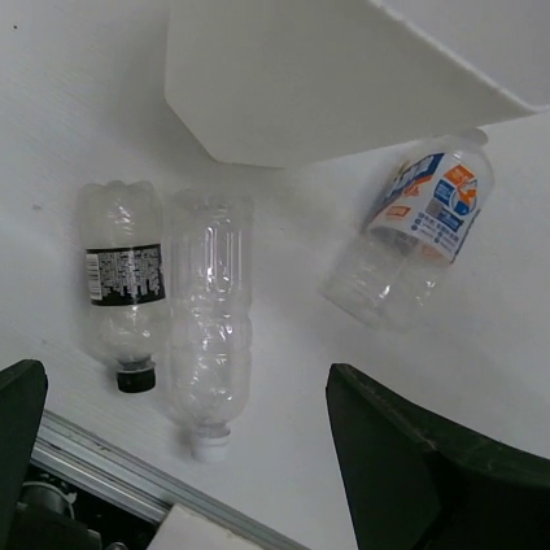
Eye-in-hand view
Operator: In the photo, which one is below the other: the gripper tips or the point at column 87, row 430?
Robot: the point at column 87, row 430
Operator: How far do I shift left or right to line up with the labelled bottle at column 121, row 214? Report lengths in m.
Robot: 0.052 left
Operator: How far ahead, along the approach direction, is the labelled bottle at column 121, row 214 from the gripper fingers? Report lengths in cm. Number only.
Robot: 19.7
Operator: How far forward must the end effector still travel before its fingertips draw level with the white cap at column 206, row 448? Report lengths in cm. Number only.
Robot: 9.1
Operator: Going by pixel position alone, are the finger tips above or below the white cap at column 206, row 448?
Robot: above
